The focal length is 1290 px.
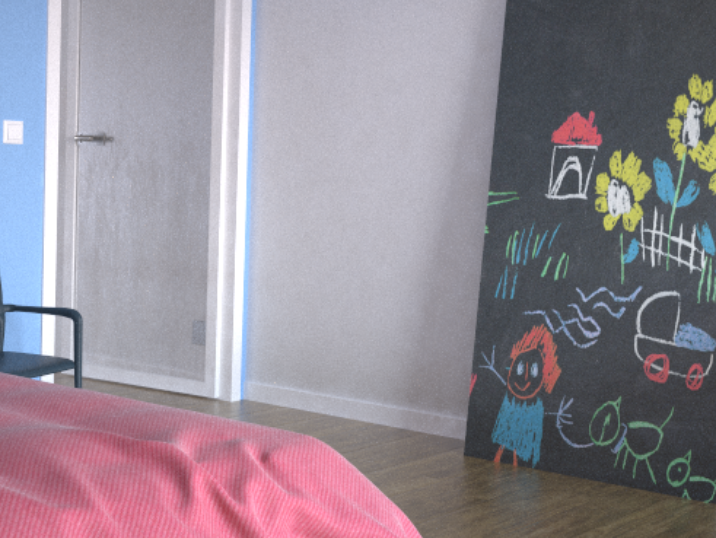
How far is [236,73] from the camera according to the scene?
17.7ft

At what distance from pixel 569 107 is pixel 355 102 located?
1.04 m

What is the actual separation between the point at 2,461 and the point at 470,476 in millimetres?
2186

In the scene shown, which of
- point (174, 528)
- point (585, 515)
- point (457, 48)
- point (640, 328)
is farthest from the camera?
point (457, 48)

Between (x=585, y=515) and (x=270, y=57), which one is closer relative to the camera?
(x=585, y=515)

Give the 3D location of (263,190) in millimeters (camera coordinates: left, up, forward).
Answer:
(397, 332, 5460)

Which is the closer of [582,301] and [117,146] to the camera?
[582,301]

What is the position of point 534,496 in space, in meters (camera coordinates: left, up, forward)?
(-0.56, -0.71, 4.05)

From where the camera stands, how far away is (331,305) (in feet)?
17.2

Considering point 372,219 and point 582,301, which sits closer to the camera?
point 582,301

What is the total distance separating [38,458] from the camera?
2.39 meters

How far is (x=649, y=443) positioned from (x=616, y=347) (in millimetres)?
332

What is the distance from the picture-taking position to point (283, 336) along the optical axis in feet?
17.8

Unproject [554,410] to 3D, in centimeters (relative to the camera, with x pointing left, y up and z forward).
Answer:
(-67, -48, 438)

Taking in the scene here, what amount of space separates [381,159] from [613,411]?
4.70 ft

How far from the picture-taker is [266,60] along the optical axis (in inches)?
213

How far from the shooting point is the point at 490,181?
459 centimetres

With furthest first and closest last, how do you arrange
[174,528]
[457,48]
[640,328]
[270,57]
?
[270,57] > [457,48] > [640,328] > [174,528]

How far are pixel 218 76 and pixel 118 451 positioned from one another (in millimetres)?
3155

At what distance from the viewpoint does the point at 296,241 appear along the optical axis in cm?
536

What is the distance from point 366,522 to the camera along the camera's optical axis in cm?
258

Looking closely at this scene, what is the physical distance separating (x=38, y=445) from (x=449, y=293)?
2618 mm

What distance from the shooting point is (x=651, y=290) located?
13.7ft
